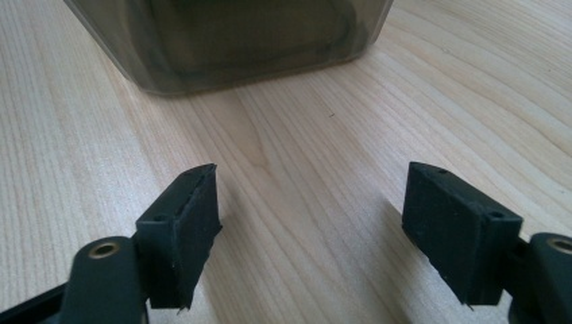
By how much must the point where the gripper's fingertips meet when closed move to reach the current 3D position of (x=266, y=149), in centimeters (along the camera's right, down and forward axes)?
(-1.7, -1.2, 0.8)

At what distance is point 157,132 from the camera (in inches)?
4.91

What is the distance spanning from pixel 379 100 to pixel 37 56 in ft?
0.571

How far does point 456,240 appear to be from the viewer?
6.9 cm

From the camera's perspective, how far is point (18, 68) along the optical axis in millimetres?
145

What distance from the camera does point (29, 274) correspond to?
9.6 centimetres

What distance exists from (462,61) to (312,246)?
121mm

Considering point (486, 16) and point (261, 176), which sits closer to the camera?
point (261, 176)

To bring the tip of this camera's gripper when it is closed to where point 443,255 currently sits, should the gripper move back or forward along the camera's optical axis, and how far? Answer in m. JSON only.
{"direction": "back", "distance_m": 0.039}

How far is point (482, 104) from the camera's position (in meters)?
0.132

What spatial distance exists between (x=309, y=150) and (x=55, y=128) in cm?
11.0

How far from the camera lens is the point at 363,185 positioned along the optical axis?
0.112m

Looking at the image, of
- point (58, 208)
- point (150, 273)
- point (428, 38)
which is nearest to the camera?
point (150, 273)

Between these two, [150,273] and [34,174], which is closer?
[150,273]

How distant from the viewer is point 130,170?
0.116 m

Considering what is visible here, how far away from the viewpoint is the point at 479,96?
0.134m

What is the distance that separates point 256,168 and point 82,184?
2.66 inches

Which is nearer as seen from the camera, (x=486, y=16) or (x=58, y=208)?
(x=58, y=208)

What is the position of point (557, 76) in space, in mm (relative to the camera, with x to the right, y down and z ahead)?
(130, -41, 140)

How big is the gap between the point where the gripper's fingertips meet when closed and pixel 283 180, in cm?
0.9

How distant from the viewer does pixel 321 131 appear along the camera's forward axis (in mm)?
125

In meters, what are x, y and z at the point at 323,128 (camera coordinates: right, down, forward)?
(0.016, -0.014, 0.125)

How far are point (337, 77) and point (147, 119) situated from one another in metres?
0.089

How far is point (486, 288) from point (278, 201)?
0.216ft

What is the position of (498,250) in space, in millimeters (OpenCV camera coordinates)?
(46, 19, 62)

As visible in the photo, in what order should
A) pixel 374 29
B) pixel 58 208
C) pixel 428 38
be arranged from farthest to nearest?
pixel 428 38 > pixel 374 29 > pixel 58 208

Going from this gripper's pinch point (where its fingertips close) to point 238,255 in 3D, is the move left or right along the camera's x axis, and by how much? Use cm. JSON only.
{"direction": "left", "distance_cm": 2.5}
